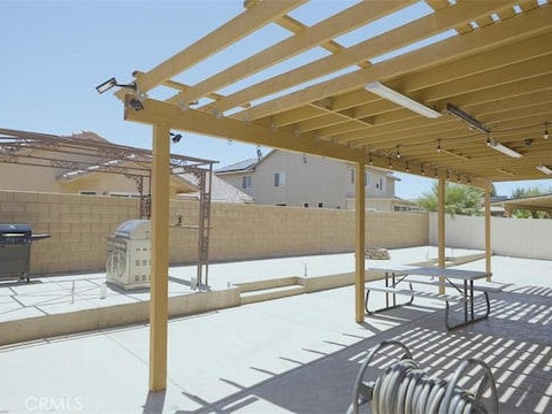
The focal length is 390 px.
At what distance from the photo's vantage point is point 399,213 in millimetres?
16919

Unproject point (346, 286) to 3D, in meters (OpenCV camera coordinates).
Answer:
(1.63, 1.84, 8.87)

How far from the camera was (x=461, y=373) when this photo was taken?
1936mm

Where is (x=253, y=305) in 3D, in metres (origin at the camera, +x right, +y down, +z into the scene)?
(-0.39, 1.72, 6.78)

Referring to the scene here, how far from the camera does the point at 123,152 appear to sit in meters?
6.26

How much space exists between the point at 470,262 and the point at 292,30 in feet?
44.3

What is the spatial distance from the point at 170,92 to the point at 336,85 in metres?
1.64

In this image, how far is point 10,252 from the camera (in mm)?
6525

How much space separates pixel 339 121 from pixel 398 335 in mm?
2908

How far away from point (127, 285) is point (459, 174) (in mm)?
7342

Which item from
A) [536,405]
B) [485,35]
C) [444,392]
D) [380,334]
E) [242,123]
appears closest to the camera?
[444,392]

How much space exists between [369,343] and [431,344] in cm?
78

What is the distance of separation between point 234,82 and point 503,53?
204 cm

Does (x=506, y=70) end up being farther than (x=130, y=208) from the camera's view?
No

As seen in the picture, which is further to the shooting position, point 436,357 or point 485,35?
point 436,357

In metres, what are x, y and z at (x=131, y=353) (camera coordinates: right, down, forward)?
(-1.60, 1.62, 4.30)

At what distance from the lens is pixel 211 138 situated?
413 centimetres

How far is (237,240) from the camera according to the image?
11073mm

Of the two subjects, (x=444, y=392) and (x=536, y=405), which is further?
(x=536, y=405)

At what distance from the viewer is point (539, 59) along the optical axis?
2983mm

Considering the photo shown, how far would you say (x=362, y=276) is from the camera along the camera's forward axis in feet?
19.3

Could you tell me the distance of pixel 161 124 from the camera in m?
3.52

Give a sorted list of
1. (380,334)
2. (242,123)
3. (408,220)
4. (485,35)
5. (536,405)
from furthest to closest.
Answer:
(408,220) > (380,334) > (242,123) > (536,405) > (485,35)
